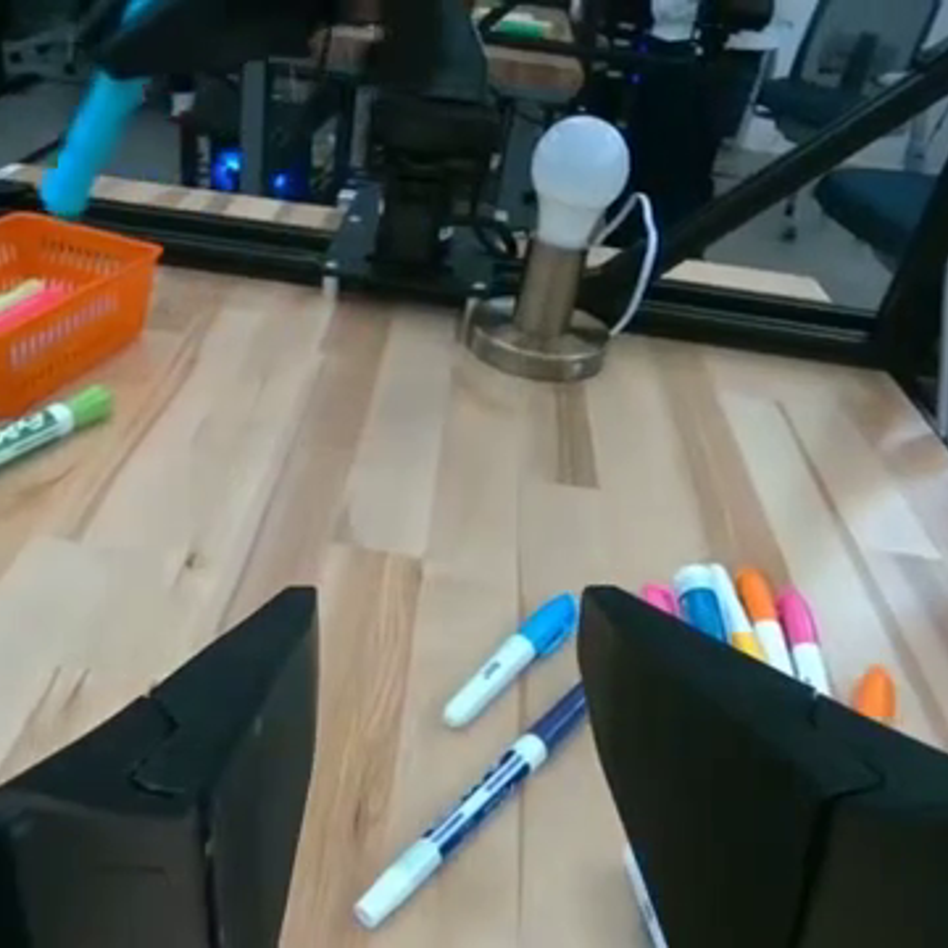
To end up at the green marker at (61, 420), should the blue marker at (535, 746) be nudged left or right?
Left.

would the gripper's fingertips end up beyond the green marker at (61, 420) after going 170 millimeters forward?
No.

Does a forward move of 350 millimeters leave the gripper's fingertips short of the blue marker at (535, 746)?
No.

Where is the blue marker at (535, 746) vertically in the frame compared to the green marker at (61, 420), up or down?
Down.

